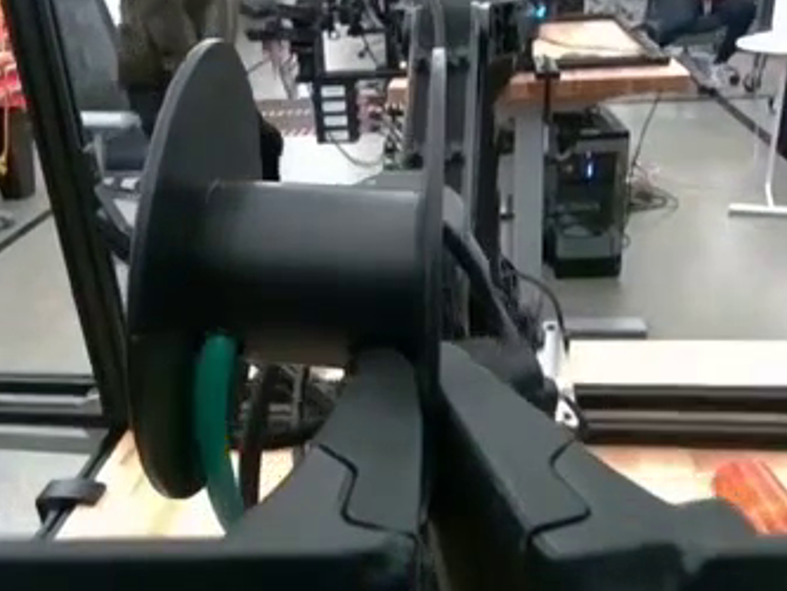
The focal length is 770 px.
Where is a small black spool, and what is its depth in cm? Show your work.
Pixel: (294, 268)
Edges: (131, 269), (436, 269)
Span in pixels = 436 - 131 = 305 px
Real span: about 4.3 cm
Distance from the camera = focal length * real span / span in pixels = 770 * 4.3 / 305 = 10.9 cm
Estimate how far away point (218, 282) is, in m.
0.116
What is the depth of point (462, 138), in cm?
42.1
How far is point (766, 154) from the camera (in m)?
3.717
